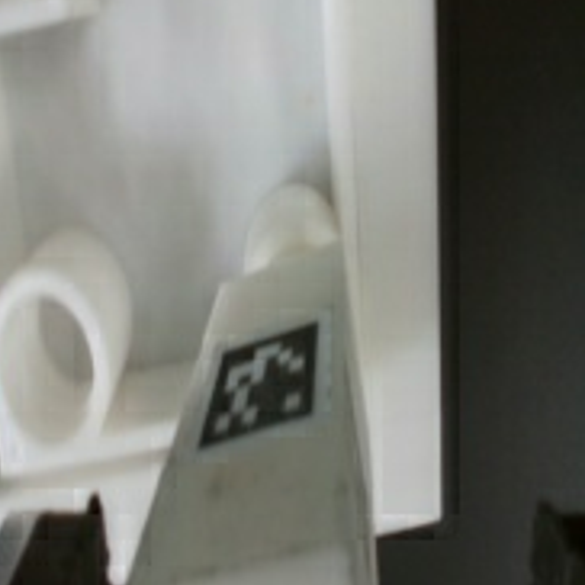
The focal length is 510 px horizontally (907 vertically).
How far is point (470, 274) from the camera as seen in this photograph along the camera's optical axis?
16.8 cm

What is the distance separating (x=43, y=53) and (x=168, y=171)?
40mm

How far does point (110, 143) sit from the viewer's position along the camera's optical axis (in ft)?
0.506

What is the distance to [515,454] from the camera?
181 millimetres

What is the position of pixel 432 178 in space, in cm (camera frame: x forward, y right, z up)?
(13.1, 3.6, 1.7)

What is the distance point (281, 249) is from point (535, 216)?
0.088 metres

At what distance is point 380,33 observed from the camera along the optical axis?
125 mm

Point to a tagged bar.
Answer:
(268, 406)

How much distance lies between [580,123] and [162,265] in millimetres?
134

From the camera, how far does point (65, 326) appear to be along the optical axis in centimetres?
16.3

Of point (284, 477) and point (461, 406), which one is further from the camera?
point (461, 406)

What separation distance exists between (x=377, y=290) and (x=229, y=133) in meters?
0.054

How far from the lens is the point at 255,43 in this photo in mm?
151

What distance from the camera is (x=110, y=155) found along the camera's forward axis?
0.155 meters

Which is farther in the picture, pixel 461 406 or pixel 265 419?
pixel 461 406

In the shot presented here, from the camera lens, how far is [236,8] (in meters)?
0.149

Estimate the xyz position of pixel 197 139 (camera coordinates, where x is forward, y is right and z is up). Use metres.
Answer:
(0.155, -0.029, 0.026)
